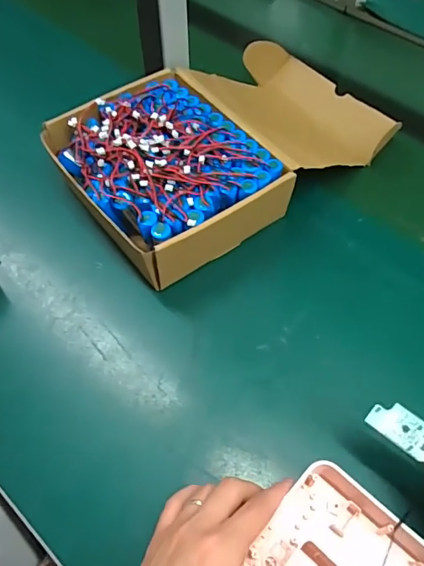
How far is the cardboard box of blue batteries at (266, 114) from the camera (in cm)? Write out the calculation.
Edges: (92, 216), (326, 77)
True span ≈ 31.4 cm
Apparent span = √((326 - 92)² + (216 - 77)²) = 272 px
Focal length ≈ 450 px
Depth = focal length × true span / apparent span = 450 × 31.4 / 272 = 51.9 cm
